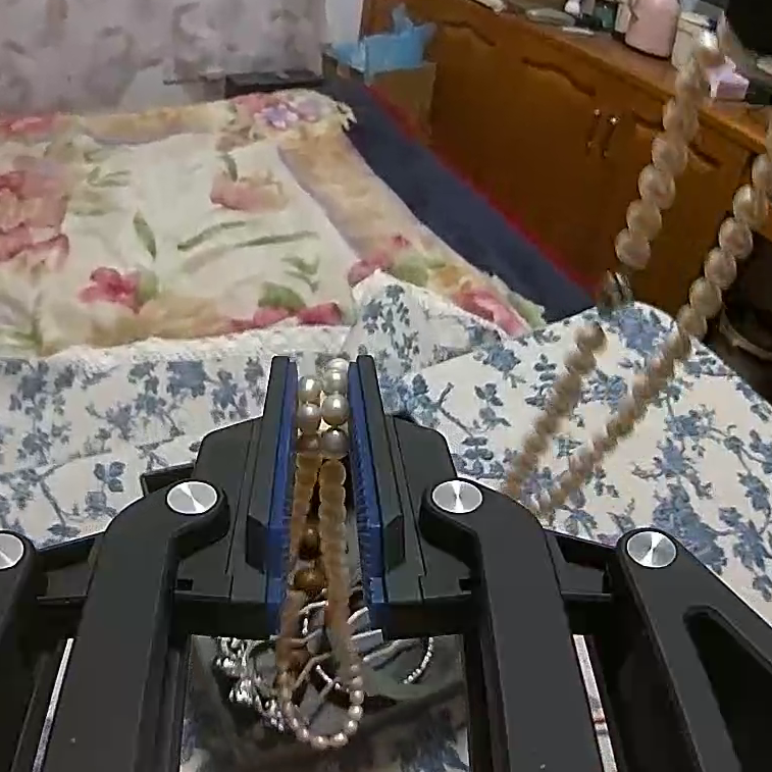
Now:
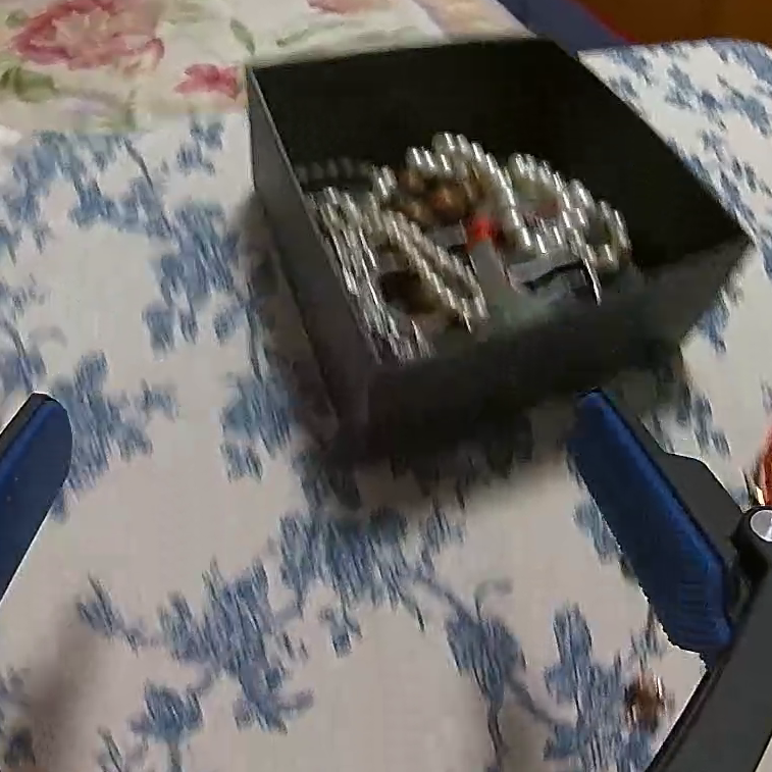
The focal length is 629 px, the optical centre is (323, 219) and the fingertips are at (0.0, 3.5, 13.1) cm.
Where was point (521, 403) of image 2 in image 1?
[366, 732]
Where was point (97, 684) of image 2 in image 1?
out of view
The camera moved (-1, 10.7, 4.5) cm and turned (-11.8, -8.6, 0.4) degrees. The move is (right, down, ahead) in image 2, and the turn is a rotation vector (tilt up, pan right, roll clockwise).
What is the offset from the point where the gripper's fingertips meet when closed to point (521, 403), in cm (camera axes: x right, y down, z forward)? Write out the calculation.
In image 1: (366, 732)
Lens distortion: too large to triangulate
Estimated depth ≈ 17.2 cm
Right of the camera ≈ 5.8 cm
Down from the camera ≈ 5.4 cm
From the fingertips = (right, down, depth) - fingertips = (5.8, 5.4, 17.2) - (0.0, 3.5, 13.1) = (5.8, 1.9, 4.1) cm
Would closing now pinch that exact spot? no
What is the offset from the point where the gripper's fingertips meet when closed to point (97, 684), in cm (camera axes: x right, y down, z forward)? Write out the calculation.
In image 1: out of view, so can't triangulate
Estimated depth ≈ 11.8 cm
Right of the camera ≈ -5.7 cm
Down from the camera ≈ 11.7 cm
From the fingertips = (right, down, depth) - fingertips = (-5.7, 11.7, 11.8) - (0.0, 3.5, 13.1) = (-5.7, 8.2, -1.3) cm
Would closing now pinch that exact spot? no
